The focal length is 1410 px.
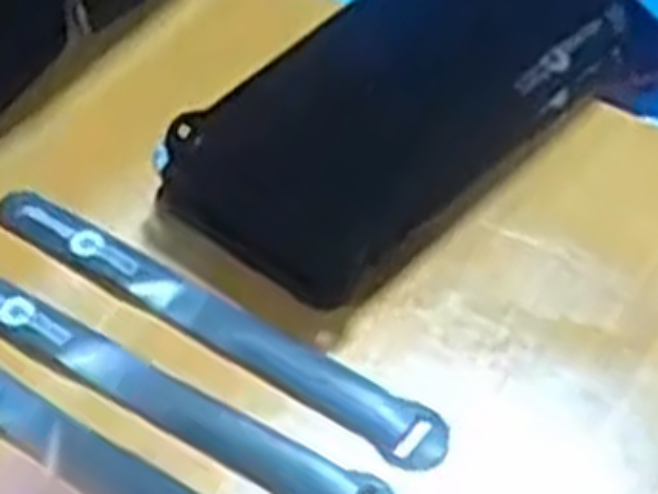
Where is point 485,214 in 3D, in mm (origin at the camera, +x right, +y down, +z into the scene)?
(63, -13, 577)

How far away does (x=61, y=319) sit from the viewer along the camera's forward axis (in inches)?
20.23

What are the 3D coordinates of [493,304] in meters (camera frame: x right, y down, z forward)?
(0.061, 0.021, 0.529)

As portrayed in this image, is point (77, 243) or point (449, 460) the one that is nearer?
point (449, 460)

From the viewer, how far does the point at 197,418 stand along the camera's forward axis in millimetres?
484

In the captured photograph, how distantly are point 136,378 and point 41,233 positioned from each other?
3.40 inches

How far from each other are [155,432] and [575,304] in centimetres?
16.7

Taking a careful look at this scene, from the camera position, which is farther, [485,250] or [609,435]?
[485,250]

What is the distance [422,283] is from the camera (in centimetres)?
54.5

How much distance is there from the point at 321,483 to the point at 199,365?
6.5 cm

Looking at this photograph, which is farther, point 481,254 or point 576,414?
point 481,254

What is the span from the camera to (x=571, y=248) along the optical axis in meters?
0.558

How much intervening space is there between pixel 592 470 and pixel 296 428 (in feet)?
0.330

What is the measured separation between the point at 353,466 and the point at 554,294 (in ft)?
0.376

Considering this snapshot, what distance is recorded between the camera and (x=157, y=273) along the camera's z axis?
53.4 centimetres

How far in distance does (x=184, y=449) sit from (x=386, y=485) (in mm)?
69

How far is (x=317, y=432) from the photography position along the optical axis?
47.8cm

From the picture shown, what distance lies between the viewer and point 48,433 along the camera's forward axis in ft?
1.565

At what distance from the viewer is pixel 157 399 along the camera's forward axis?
0.490 m

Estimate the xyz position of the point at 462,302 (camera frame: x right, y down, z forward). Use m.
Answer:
(0.050, 0.021, 0.530)

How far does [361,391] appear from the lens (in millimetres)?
499
